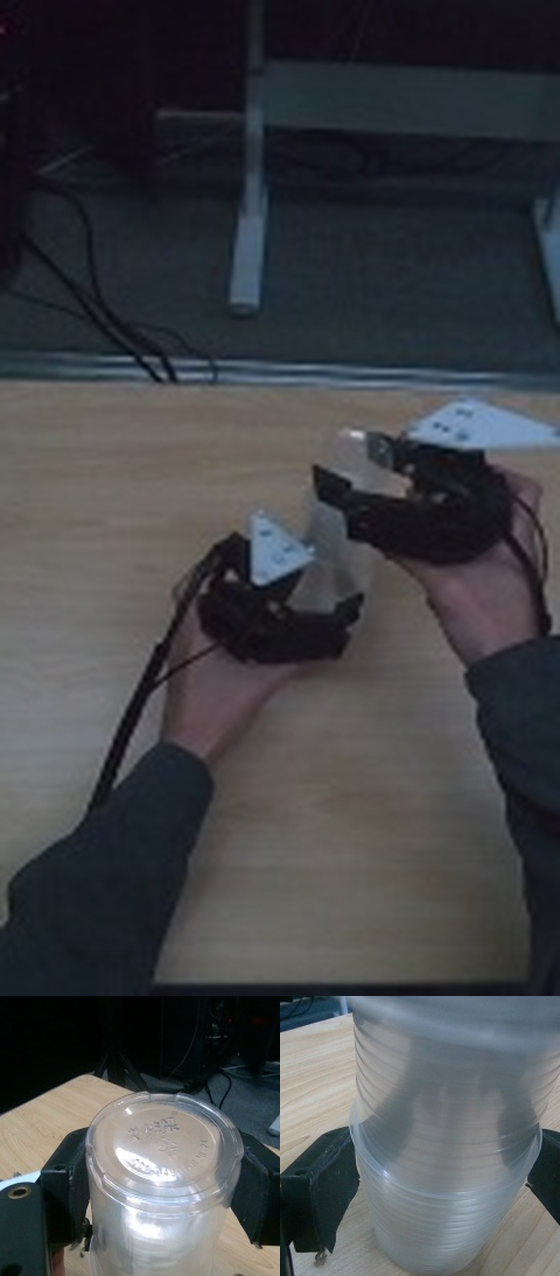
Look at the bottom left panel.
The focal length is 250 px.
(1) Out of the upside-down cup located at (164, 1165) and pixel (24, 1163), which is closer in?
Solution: the upside-down cup located at (164, 1165)
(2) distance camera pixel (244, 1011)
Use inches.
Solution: ~68.7 inches
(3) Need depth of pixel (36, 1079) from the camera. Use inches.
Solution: ~46.7 inches
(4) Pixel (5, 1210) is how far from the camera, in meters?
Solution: ~0.060 meters
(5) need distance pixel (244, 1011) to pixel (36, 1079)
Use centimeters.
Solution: ~144.8 centimeters
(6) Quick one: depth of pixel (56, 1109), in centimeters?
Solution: ~51.1 centimeters
